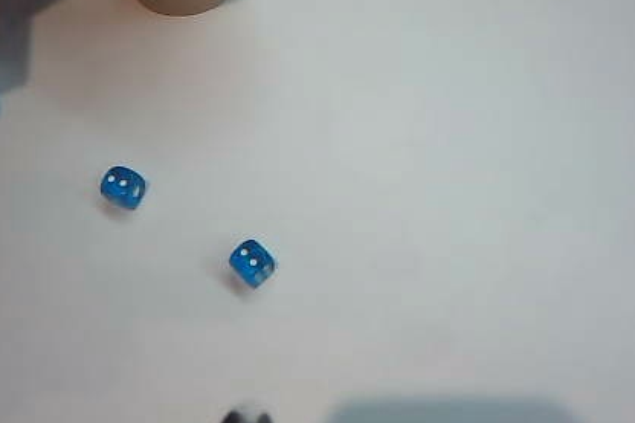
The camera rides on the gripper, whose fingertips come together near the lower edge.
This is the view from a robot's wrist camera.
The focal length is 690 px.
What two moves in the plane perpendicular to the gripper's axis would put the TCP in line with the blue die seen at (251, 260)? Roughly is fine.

1 cm to the left, then 7 cm down

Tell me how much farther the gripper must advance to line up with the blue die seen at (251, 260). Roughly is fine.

12 cm

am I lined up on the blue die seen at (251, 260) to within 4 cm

nope

